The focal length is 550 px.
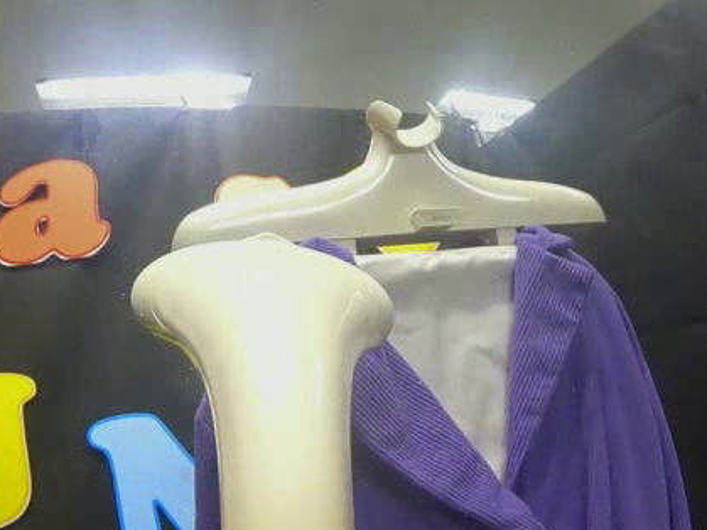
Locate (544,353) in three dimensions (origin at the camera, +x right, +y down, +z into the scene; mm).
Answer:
(141, 72, 385)

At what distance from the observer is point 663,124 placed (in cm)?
84.9

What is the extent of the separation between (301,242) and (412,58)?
289.3 centimetres

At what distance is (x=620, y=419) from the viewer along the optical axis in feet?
1.28

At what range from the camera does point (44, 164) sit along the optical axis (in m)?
0.94

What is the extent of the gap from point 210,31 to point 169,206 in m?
1.82

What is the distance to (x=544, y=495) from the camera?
348mm

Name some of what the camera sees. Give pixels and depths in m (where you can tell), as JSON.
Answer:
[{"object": "cream-white plastic garment steamer", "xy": [286, 520], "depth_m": 0.114}, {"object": "white panel", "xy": [458, 351], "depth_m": 0.398}, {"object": "purple corduroy jacket", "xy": [588, 471], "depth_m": 0.360}, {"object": "pale plastic hanger", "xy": [393, 196]}]

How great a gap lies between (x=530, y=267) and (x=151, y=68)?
8.975 feet

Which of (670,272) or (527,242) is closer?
(527,242)

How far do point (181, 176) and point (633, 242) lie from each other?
34.66 inches

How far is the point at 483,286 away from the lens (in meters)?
0.42

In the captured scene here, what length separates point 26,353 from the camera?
0.79 m

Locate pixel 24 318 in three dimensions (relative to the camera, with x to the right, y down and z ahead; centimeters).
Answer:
(-55.3, 9.6, 81.2)

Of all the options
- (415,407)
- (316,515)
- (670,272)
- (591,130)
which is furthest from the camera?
(591,130)

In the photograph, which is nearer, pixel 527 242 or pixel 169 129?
pixel 527 242

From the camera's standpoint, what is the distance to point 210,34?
2.41 metres

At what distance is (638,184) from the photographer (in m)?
0.92
